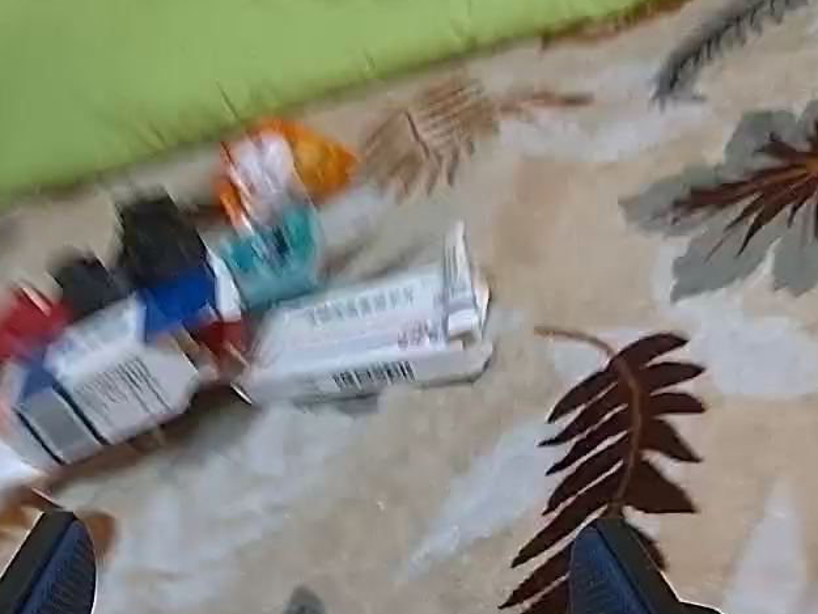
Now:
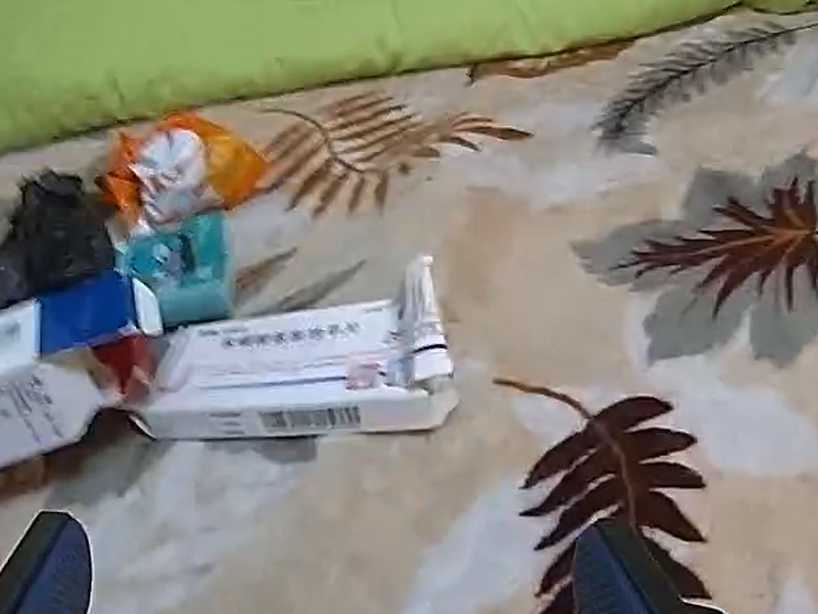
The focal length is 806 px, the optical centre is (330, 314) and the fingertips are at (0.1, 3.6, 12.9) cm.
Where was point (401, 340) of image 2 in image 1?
[444, 302]
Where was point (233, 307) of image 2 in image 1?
[321, 286]
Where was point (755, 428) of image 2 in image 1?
[764, 355]
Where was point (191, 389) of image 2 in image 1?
[281, 360]
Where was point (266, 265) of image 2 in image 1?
[352, 247]
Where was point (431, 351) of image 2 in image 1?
[462, 309]
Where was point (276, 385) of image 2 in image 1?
[346, 350]
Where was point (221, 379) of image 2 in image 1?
[304, 349]
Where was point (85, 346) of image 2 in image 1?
[181, 331]
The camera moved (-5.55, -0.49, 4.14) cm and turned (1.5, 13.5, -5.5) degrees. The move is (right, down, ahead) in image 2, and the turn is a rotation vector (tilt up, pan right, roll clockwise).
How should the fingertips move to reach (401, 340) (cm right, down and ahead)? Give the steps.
Same point in image 1: (444, 302)
Lens distortion: small
Corrected for the turn = (444, 302) rotated by (-1.5, -13.5, 5.5) degrees = (253, 325)
Disparity in x = 253 - 401 = -148 px
Pixels from centre = 253 - 330 = -77 px
Depth = (focal length × move right - pixels from centre × move ahead) / disparity = (806 × (-5.55) - (-77) × 4.14) / (-148) = (-4473.3 - (-318.78)) / (-148) = -4154.52 / (-148) = 28.1 cm
Right of the camera = (x - centre x) × depth / focal length = (401 - 330) × 28.1 / 806 = 2.5 cm
Down from the camera = (y - centre y) × depth / focal length = (340 - 314) × 28.1 / 806 = 0.9 cm
Offset = (right, down, depth) - fingertips = (2.5, 0.9, 28.1) - (0.1, 3.6, 12.9) = (2.4, -2.7, 15.2) cm
Would closing now pinch that exact spot? no
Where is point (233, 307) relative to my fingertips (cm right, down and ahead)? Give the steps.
Same point in image 1: (321, 286)
Lens distortion: small
Corrected for the turn = (321, 286) rotated by (-1.5, -13.5, 5.5) degrees = (129, 297)
Disparity in x = 129 - 233 = -104 px
Pixels from centre = 129 - 330 = -201 px
Depth = (focal length × move right - pixels from centre × move ahead) / disparity = (806 × (-5.55) - (-201) × 4.14) / (-104) = (-4473.3 - (-832.14)) / (-104) = -3641.16 / (-104) = 35.0 cm
Right of the camera = (x - centre x) × depth / focal length = (233 - 330) × 35.0 / 806 = -4.2 cm
Down from the camera = (y - centre y) × depth / focal length = (307 - 314) × 35.0 / 806 = -0.3 cm
Offset = (right, down, depth) - fingertips = (-4.2, -0.3, 35.0) - (0.1, 3.6, 12.9) = (-4.3, -3.9, 22.1) cm
Would closing now pinch that exact spot? no
